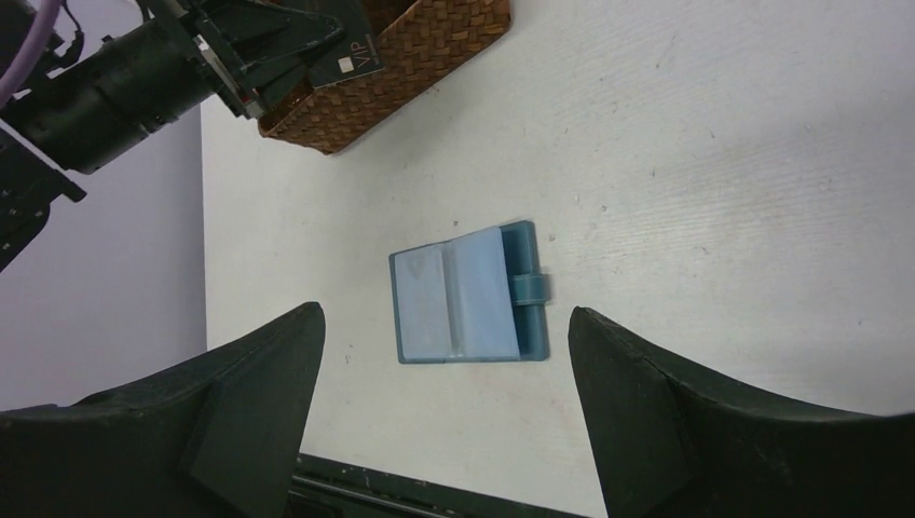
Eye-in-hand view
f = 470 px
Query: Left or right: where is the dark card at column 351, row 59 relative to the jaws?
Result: Left.
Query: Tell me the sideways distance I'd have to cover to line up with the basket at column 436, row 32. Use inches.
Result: 0.4 inches to the left.
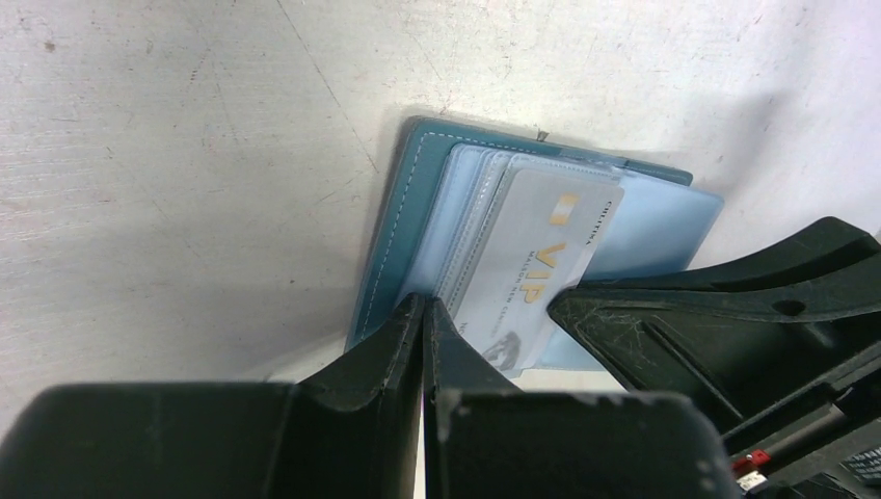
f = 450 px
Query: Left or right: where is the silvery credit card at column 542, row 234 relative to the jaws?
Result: Right.
